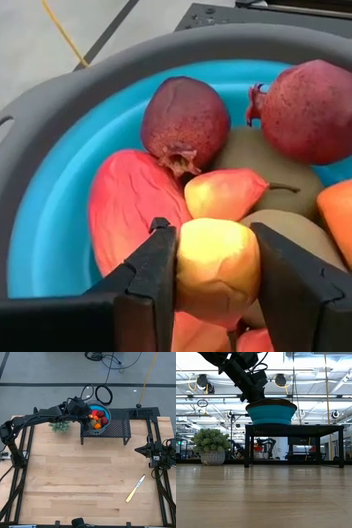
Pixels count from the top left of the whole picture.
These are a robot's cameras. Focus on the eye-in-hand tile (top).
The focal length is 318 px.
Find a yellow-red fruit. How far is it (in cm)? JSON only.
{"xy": [214, 262], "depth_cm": 8.3}
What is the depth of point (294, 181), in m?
0.139
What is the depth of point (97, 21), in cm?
206.1
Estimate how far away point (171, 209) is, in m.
0.137
